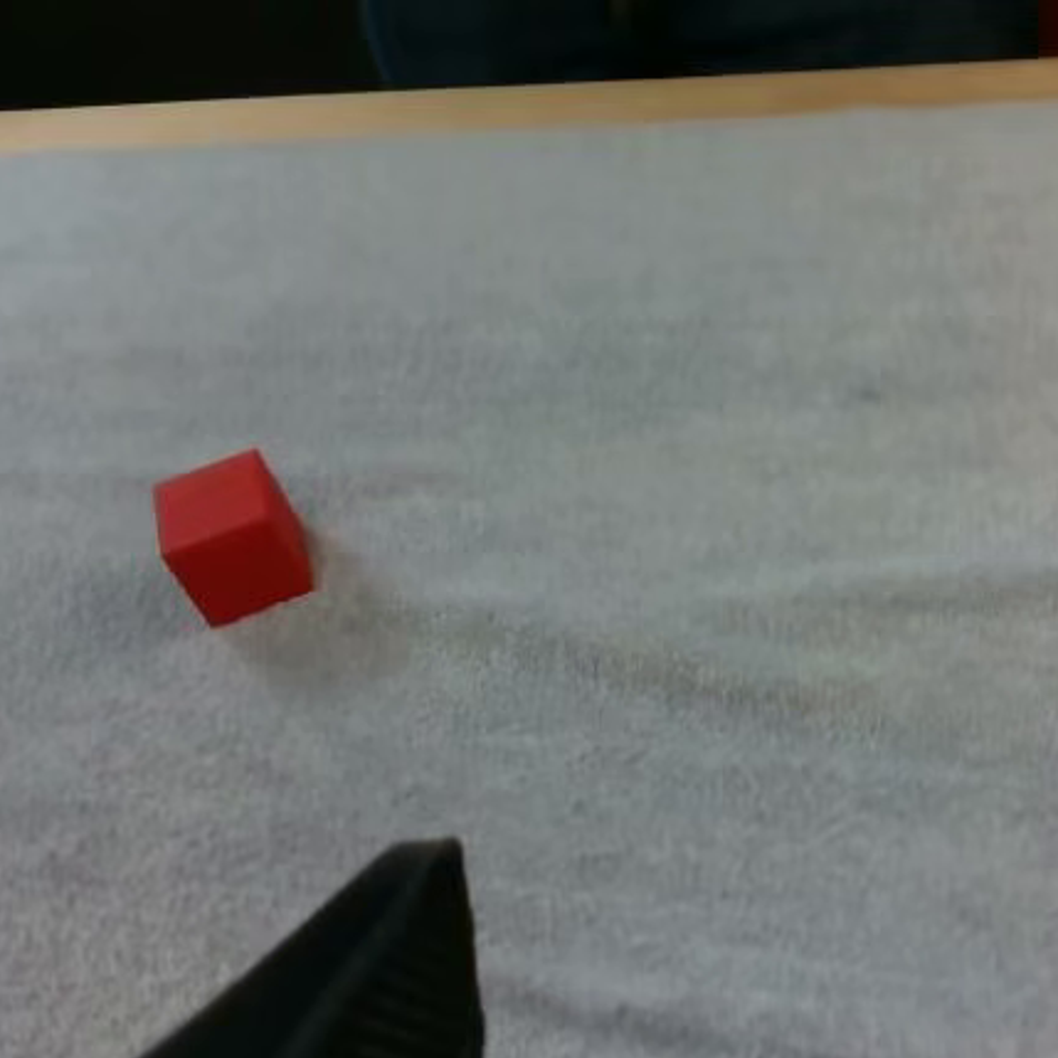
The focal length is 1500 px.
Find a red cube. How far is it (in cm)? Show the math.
Pixel: (233, 541)
Edge pixels: (204, 468), (258, 611)
Apparent size = √((258 − 204)² + (611 − 468)²) = 153 px
Physical size ≈ 5.4 cm
Depth = focal length × physical size / apparent size = 1500 × 5.4 / 153 = 52.9 cm
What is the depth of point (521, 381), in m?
0.61
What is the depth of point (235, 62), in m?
1.03
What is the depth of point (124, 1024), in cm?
43.7
